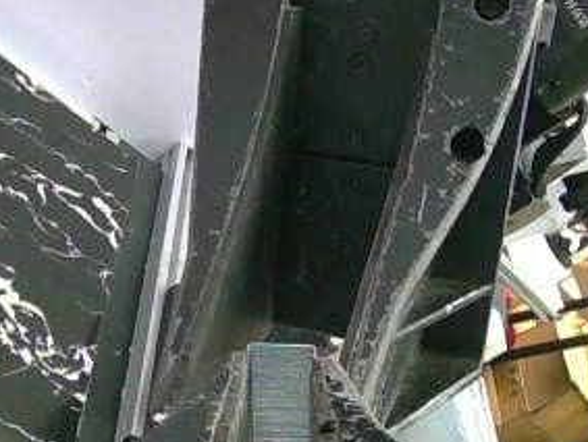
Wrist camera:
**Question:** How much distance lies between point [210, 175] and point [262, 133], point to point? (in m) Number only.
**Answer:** 0.016

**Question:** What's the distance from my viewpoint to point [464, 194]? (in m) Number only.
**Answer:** 0.175

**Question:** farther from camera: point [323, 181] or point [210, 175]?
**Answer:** point [323, 181]

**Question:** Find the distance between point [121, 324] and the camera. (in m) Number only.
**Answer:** 0.652

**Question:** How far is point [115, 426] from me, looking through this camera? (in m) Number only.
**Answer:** 0.586

